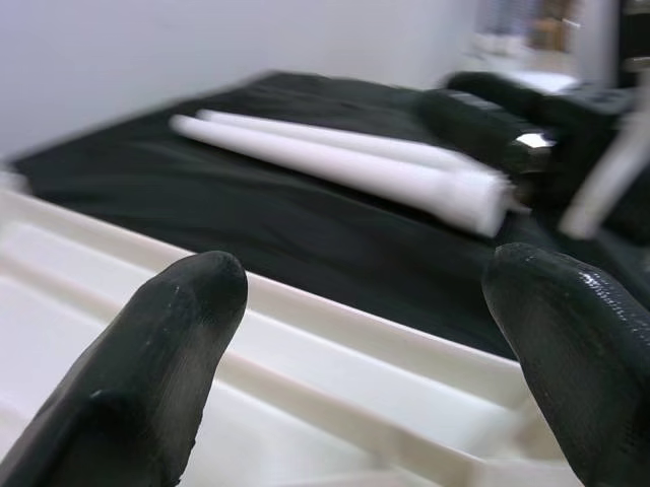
In this picture, how far from the camera is the spot at pixel (219, 319)?
8.4 centimeters
which one closer to camera, the spot at pixel (240, 291) or the spot at pixel (154, 306)?
The spot at pixel (154, 306)
Kindly provide the distance between the spot at pixel (437, 373) and the spot at pixel (219, 319).
15.6 centimeters
